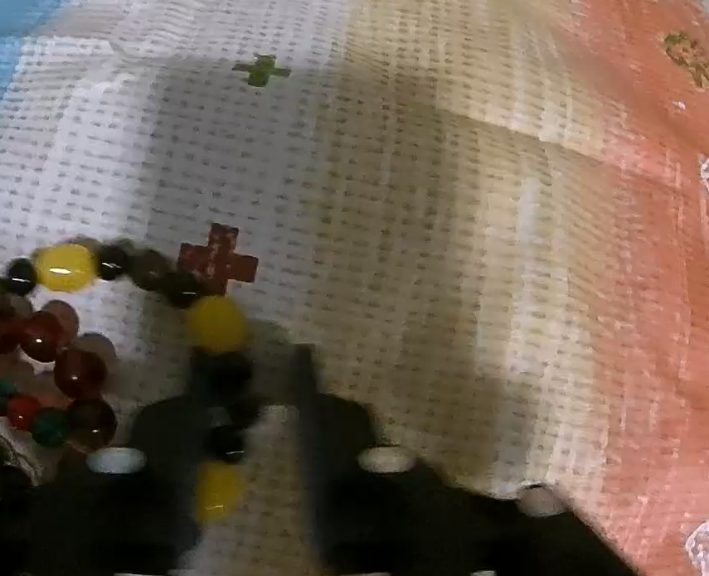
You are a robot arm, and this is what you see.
Check whether the distance from the camera to the surface at <4, 478> is below 0.2 metres. True or false?
True.
When you look at this picture and think about how far things are from the camera, which would you say is nearer, the surface at <284, 232> or the surface at <426, 77>?
The surface at <284, 232> is in front.
Depth to the surface at <210, 75>, please.
Roughly 0.138 metres.
I'm wondering how far the surface at <426, 77> is from the surface at <284, 232>.
Best guess: 0.070 metres.
Looking at this photo, what's the depth of the surface at <468, 316>?
Maybe 0.131 metres.
Report the point-to-point distance between the surface at <210, 75> and the surface at <9, 87>.
Close to 0.069 metres.
